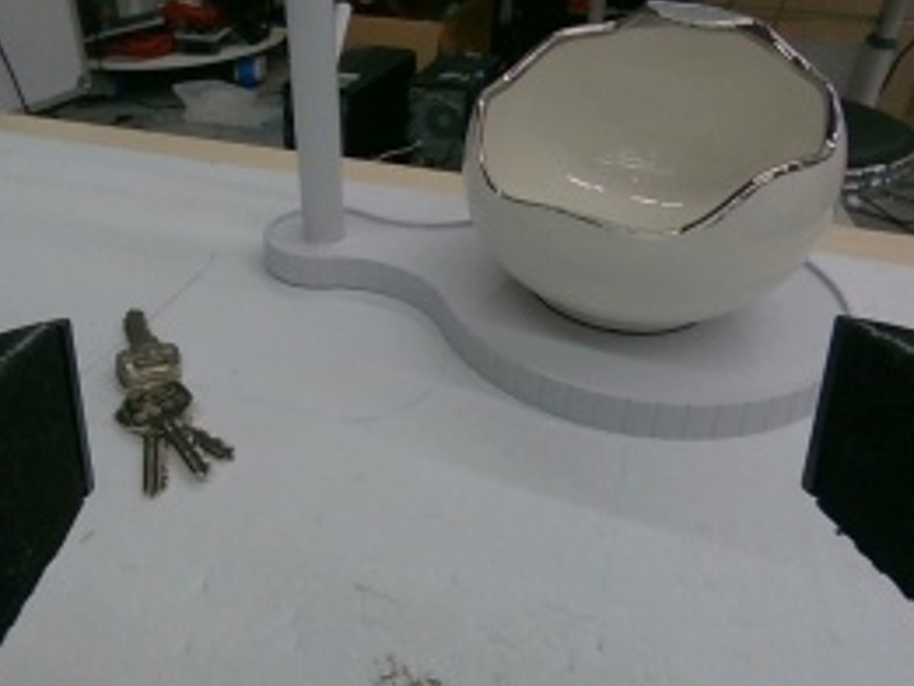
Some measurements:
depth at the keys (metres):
0.276
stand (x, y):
column 674, row 372
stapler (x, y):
no stapler in view
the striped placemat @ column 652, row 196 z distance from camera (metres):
no striped placemat in this image
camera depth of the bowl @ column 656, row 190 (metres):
0.336
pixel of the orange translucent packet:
no orange translucent packet visible
